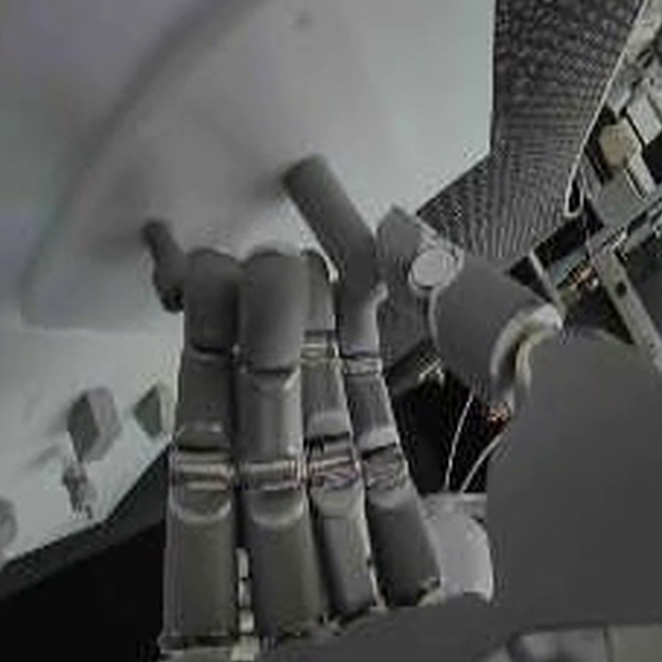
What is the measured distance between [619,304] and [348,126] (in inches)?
46.95

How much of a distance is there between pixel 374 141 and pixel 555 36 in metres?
0.099

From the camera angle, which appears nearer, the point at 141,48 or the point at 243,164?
the point at 141,48

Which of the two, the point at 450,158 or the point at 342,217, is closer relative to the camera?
the point at 342,217

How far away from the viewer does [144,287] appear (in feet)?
0.444

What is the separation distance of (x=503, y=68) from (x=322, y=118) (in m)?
0.094

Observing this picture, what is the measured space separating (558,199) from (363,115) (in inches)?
14.17

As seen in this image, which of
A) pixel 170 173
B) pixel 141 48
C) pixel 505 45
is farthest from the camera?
pixel 505 45

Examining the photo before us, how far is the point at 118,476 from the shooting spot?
0.872 feet

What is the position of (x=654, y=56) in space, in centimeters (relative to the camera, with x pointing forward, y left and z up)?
(146.6, -167.8, 131.7)

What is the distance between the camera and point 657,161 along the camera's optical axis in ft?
3.463

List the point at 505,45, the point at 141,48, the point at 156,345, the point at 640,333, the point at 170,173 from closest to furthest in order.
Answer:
the point at 141,48
the point at 170,173
the point at 505,45
the point at 156,345
the point at 640,333

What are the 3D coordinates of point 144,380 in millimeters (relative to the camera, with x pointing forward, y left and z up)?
(182, 91, -17)

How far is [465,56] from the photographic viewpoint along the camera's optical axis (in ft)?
0.422

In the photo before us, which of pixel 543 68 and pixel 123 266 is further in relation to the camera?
pixel 543 68

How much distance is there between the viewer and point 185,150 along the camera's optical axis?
0.330 feet

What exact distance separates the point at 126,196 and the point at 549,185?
1.182 feet

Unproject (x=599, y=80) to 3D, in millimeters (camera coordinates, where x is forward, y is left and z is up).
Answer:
(196, -165, 140)

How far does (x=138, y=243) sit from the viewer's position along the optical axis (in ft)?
0.382

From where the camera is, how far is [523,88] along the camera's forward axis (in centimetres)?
17.2

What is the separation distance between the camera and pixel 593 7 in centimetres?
13.3

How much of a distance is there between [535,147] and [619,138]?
3.907 ft

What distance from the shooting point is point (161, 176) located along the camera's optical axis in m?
0.103
